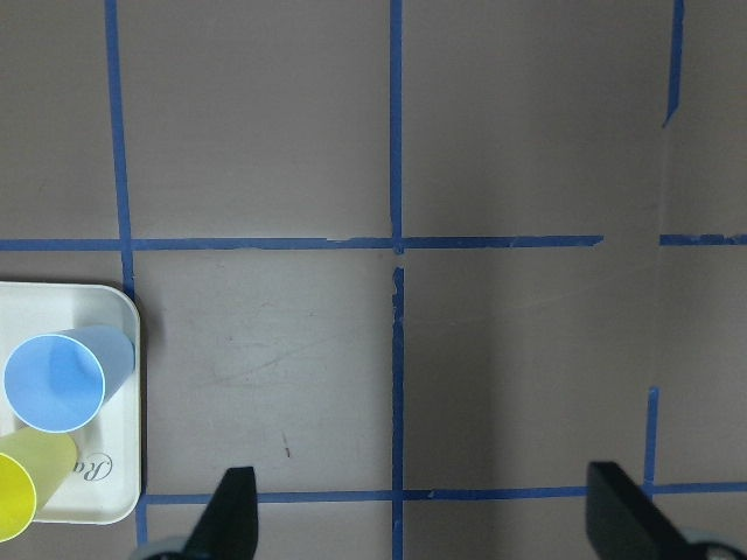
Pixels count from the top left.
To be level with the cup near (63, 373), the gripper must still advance 29.8 cm.
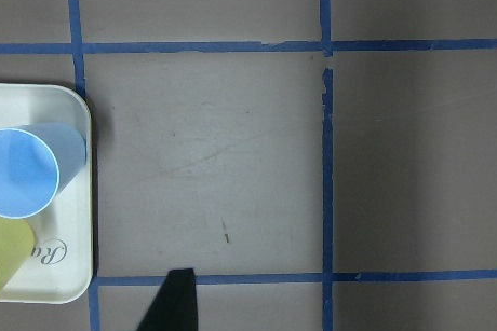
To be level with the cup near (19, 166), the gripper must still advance 30.2 cm.
